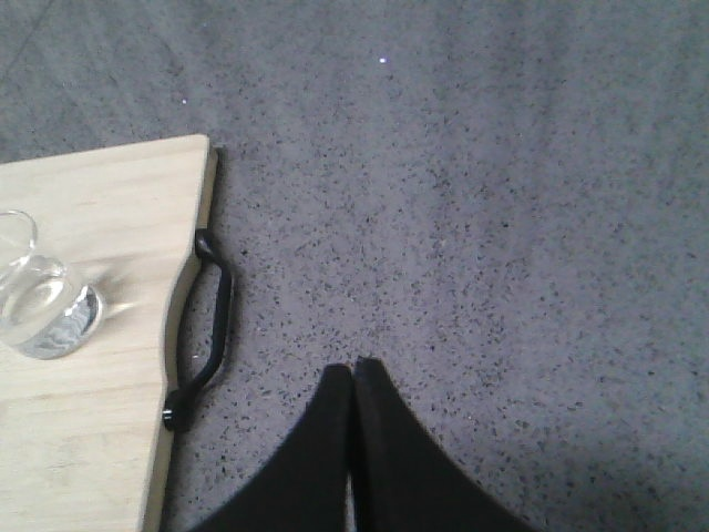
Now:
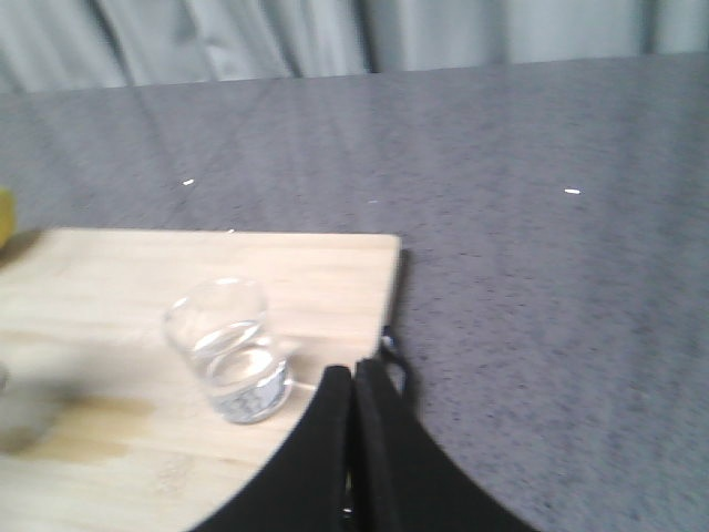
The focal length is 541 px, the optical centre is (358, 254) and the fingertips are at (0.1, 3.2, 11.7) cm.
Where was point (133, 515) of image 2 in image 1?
out of view
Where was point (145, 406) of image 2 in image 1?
out of view
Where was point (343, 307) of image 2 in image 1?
[154, 219]
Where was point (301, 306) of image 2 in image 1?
[108, 226]
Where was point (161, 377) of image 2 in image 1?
out of view
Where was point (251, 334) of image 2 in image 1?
[41, 267]
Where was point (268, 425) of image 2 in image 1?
[82, 353]
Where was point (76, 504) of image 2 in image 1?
out of view
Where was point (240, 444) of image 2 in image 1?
[54, 379]
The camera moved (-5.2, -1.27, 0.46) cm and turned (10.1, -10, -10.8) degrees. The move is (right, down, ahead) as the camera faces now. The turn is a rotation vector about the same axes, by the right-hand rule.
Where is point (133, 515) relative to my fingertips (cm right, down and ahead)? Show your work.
Match in image 1: out of view, so can't triangulate
Depth by eye ~ 24.3 cm
Right of the camera ~ -10.0 cm
Down from the camera ~ 11.6 cm
From the fingertips = (right, down, depth) - fingertips = (-10.0, 11.6, 24.3) - (0.1, 3.2, 11.7) = (-10.1, 8.4, 12.6) cm
Between the fingers? no
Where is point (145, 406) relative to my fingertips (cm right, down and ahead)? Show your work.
Match in image 1: out of view, so can't triangulate
Depth by eye ~ 29.0 cm
Right of the camera = (x - centre x) * depth / focal length = (145 - 358) * 29.0 / 541 = -11.4 cm
Down from the camera = (y - centre y) * depth / focal length = (406 - 254) * 29.0 / 541 = 8.1 cm
From the fingertips = (right, down, depth) - fingertips = (-11.4, 8.1, 29.0) - (0.1, 3.2, 11.7) = (-11.5, 4.9, 17.3) cm
Between the fingers? no
